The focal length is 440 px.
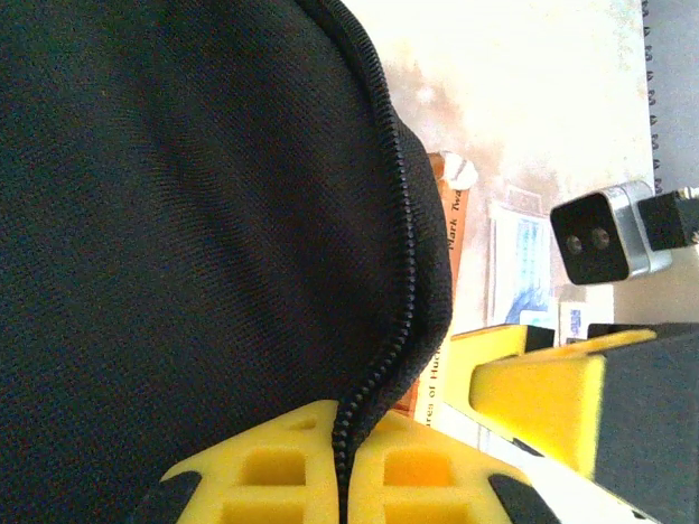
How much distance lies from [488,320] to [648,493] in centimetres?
24.2

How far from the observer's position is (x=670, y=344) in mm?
127

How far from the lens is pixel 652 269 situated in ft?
0.594

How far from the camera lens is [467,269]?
349mm

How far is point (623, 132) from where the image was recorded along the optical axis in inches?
19.34

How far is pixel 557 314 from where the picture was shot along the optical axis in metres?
0.412

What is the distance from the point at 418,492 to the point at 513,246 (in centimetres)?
35.0

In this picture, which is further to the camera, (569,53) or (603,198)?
(569,53)

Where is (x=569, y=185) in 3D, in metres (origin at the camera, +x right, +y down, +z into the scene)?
(0.214, -0.075, 0.431)

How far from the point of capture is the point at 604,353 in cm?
12.4

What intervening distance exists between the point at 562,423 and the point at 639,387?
0.024m

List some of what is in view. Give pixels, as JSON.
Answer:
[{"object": "student bag", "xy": [159, 217]}]

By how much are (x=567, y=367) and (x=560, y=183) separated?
0.344 m

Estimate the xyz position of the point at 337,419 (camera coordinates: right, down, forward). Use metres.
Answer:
(-0.002, 0.027, 0.077)

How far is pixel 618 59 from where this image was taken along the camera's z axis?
49.2 centimetres

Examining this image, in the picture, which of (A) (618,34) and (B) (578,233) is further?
(A) (618,34)

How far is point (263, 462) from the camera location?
0.072 m

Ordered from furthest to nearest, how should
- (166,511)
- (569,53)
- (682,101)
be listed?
(682,101), (569,53), (166,511)
